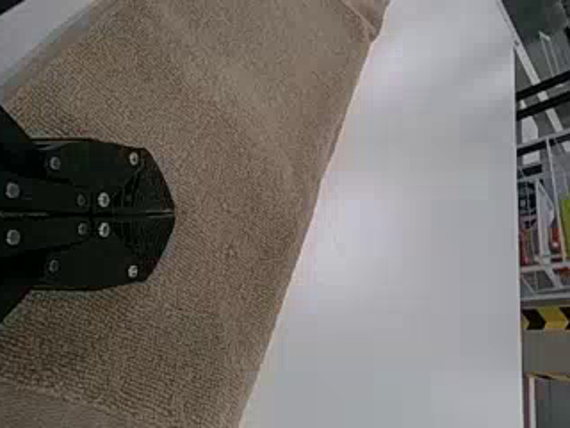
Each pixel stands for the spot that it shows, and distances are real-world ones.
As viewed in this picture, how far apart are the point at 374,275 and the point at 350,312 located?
0.162 ft

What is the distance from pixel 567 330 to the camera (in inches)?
79.77

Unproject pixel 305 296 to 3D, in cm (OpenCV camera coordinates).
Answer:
(1.4, 5.8, 27.1)

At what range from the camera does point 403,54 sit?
0.488 meters

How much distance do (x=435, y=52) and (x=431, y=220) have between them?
0.290 metres

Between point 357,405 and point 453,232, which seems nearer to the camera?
point 357,405

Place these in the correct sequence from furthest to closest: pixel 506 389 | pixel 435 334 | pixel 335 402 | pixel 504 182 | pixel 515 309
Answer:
pixel 504 182, pixel 515 309, pixel 506 389, pixel 435 334, pixel 335 402

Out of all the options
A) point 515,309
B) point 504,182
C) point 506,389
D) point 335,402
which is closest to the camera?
point 335,402

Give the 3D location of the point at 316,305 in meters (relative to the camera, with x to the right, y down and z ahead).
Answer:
(0.022, 0.066, 0.276)

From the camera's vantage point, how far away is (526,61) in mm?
5215

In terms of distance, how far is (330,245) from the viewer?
30.2 cm

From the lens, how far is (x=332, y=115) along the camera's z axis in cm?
34.7

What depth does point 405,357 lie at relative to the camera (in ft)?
1.079

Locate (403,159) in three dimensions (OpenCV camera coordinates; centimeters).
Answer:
(13.0, -6.0, 42.0)

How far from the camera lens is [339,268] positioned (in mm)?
303

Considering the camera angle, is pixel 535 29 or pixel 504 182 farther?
pixel 535 29

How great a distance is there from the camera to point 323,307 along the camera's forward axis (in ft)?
0.917

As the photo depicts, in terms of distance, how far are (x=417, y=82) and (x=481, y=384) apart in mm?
368

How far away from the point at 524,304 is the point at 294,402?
89.61 inches

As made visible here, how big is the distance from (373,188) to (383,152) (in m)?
0.052

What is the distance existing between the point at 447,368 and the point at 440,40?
1.596 feet

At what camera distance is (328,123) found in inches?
13.38

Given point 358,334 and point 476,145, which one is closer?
point 358,334
